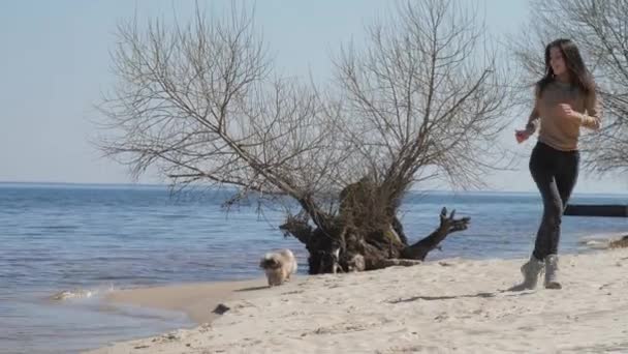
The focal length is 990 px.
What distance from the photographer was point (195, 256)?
80.6 feet

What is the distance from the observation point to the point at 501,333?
262 inches

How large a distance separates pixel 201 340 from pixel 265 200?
335 inches

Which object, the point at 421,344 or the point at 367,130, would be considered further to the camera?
the point at 367,130

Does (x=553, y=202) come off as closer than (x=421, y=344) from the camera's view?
No

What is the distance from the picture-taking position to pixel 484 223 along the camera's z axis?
4647 centimetres

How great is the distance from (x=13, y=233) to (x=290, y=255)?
2392 centimetres

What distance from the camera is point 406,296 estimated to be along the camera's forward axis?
982 cm

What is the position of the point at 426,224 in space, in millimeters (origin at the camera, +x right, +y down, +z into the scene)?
(4701, 1971, 41688)

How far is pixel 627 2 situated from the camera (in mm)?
23578

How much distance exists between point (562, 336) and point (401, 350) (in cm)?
103

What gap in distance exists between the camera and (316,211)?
17.1 meters

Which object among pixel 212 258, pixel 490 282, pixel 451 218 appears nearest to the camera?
pixel 490 282

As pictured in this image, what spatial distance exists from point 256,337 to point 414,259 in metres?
9.85

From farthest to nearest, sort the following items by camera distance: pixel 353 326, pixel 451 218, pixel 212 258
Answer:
pixel 212 258
pixel 451 218
pixel 353 326

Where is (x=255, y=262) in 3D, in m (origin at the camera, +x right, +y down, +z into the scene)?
(-1.30, 1.90, 22.20)

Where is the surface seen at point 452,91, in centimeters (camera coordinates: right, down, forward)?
(245, -150, 1752)

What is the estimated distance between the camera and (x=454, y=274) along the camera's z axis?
1167 cm

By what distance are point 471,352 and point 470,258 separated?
50.7 ft

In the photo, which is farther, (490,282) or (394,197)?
(394,197)

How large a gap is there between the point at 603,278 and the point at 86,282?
11.2 metres

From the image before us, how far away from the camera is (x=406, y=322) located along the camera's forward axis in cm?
777

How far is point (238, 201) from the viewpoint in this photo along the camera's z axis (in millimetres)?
16828
